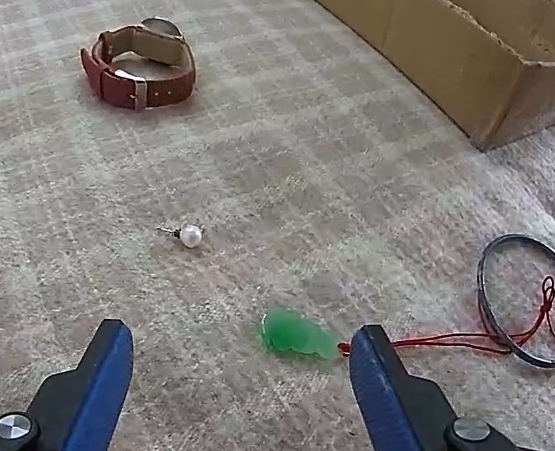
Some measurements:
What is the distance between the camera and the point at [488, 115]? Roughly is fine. Approximately 26 centimetres.
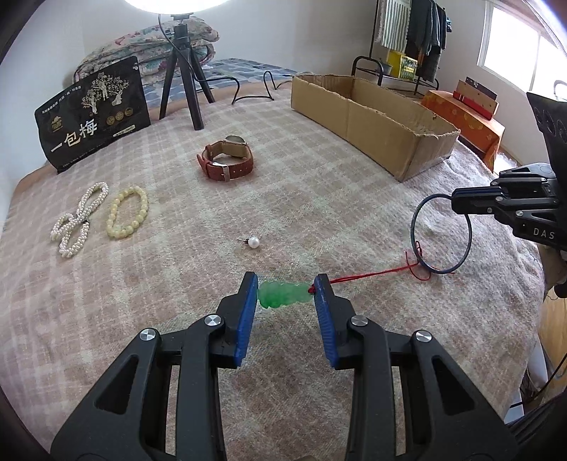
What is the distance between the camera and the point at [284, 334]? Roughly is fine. Approximately 12 centimetres.
